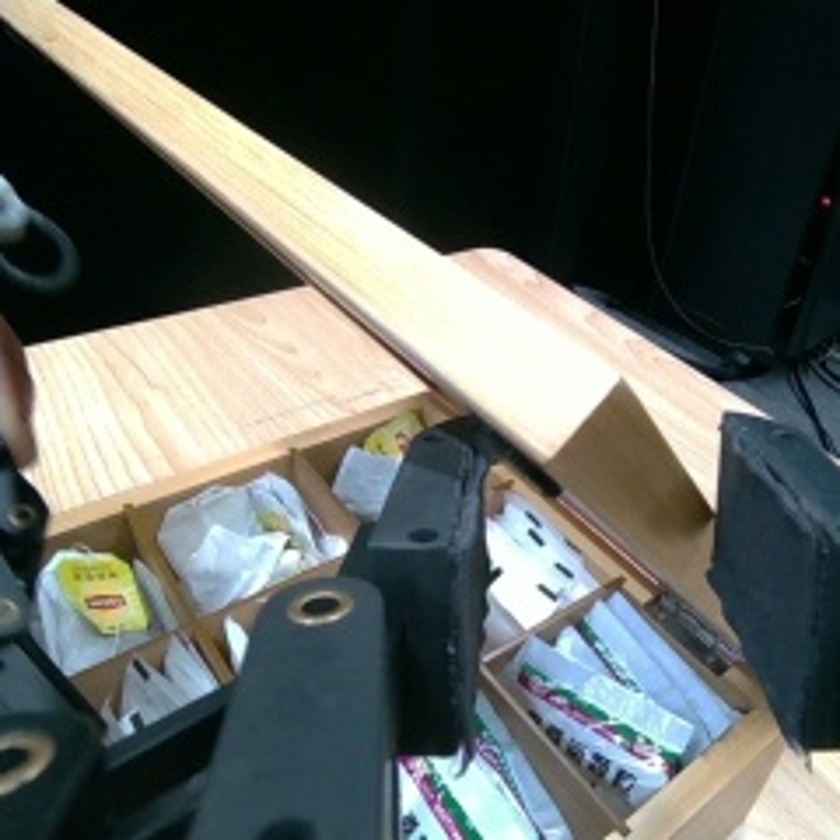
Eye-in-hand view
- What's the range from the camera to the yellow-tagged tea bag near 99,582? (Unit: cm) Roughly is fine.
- about 27 cm
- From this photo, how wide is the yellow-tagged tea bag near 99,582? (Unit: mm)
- about 22 mm
